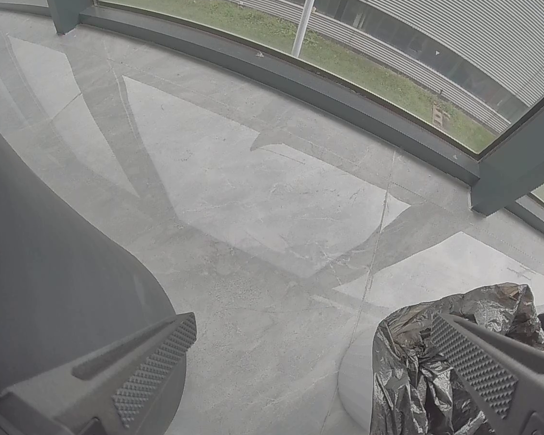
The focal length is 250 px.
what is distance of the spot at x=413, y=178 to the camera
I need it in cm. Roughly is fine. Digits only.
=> 56
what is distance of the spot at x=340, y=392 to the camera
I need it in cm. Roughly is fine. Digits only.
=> 36
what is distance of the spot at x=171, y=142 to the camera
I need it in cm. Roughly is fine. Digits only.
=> 50
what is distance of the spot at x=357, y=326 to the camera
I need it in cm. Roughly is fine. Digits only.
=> 41
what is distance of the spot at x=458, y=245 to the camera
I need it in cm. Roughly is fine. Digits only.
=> 50
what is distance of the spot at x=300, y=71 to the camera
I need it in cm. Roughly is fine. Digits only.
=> 58
